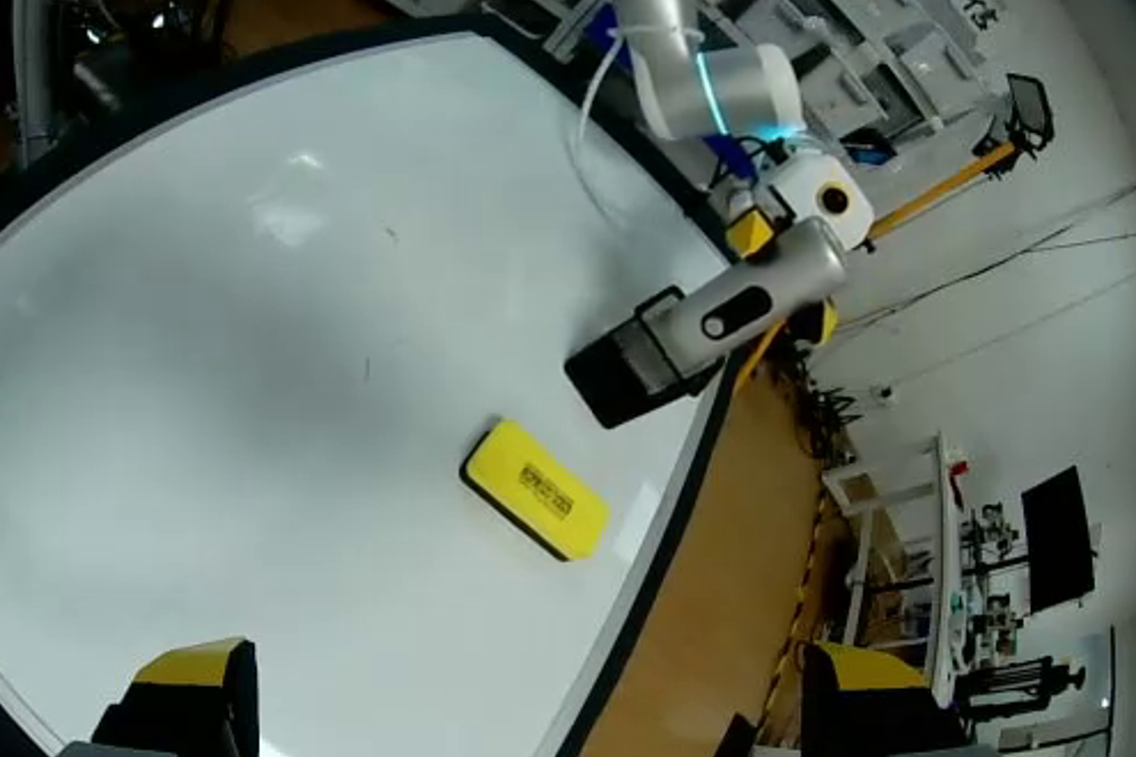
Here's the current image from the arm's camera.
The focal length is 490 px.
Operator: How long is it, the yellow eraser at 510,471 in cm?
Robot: I make the yellow eraser at 510,471 about 11.3 centimeters.
